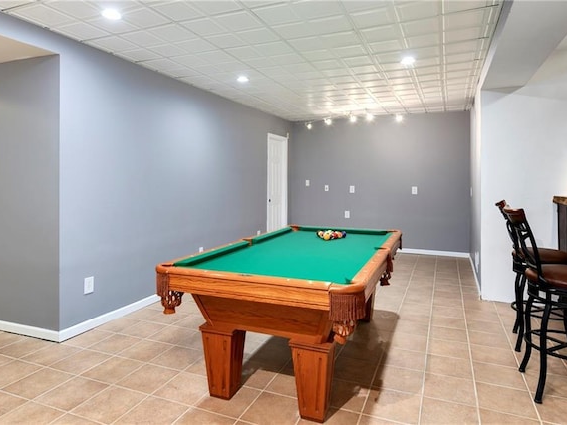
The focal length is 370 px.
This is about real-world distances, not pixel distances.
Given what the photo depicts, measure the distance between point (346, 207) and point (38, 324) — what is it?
490 centimetres

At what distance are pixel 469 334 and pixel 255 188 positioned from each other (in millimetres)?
3632

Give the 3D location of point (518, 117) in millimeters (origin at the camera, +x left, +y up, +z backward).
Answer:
(-2263, 910, -3527)

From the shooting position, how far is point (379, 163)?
636 cm

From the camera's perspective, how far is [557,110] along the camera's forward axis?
3.39m

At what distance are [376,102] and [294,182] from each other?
238 centimetres

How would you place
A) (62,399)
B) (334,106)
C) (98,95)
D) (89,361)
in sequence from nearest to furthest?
1. (62,399)
2. (89,361)
3. (98,95)
4. (334,106)

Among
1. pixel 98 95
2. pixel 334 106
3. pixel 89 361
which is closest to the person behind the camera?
pixel 89 361

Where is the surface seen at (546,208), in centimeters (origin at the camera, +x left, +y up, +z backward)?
(-250, 4, -348)

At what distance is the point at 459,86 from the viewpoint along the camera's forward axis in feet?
14.0

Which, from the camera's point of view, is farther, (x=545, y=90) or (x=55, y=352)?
(x=545, y=90)

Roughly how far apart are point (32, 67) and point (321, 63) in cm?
237

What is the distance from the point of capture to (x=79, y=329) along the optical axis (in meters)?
3.02

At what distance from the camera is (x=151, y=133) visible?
12.1ft

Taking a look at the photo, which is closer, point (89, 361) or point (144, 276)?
point (89, 361)

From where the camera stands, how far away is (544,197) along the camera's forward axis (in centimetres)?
348

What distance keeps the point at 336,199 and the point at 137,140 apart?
400 centimetres

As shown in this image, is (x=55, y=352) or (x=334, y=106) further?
(x=334, y=106)

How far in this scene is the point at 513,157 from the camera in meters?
3.57

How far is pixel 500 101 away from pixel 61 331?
14.4 feet

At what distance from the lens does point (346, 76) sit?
3.86 meters

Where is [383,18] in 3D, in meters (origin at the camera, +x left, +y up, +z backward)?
(-0.68, 1.33, -2.52)

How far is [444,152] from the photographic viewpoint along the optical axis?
5.93 m
